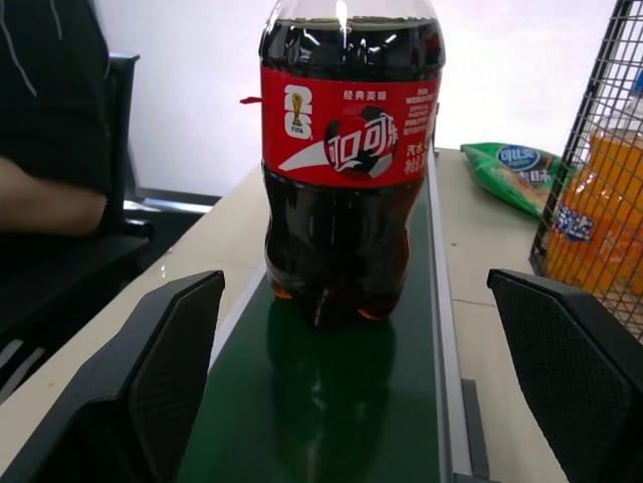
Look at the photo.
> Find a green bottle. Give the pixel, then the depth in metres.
There isn't a green bottle in this view.
> What depth would a depth sensor at the camera report for point [89, 180]? Answer in a sentence.
The distance from the camera to point [89, 180] is 0.529 metres.
> For this image, is the bottle at [347, 161] less than 0.09 metres away from the camera?
Nope.
